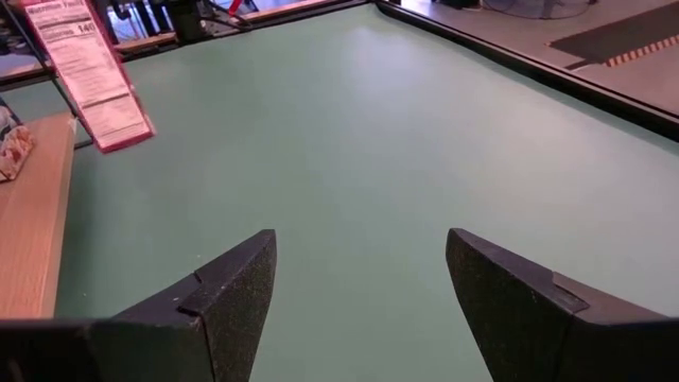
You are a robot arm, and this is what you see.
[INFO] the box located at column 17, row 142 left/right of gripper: left
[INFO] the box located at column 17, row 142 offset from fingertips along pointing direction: 23 cm
